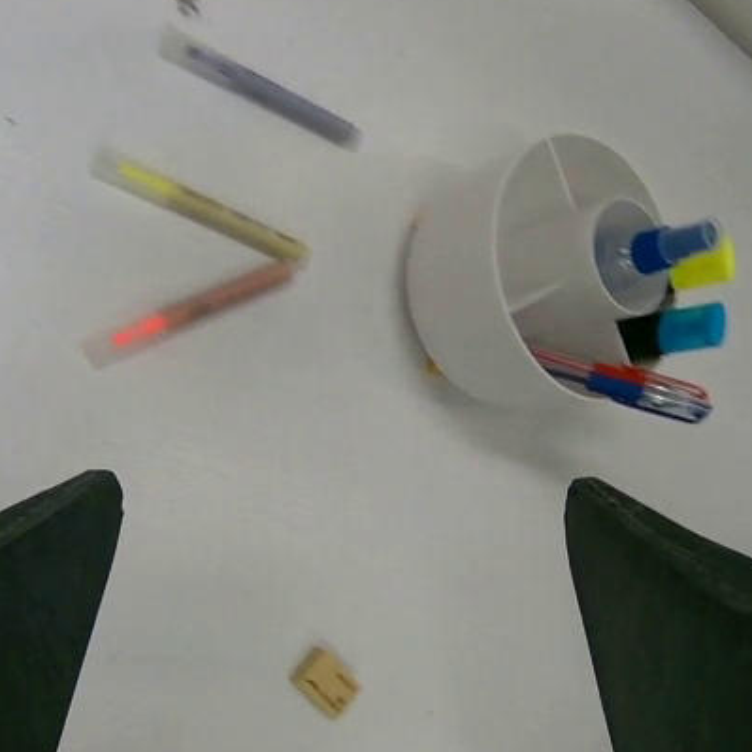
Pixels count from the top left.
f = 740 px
- the beige eraser sideways distance from gripper: 2 cm left.
- the pen at 181,49 sideways distance from gripper: 9 cm left.
- fingertips → the yellow pencil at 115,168: 26 cm.
- the round white organizer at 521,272 sideways correction: 9 cm right.
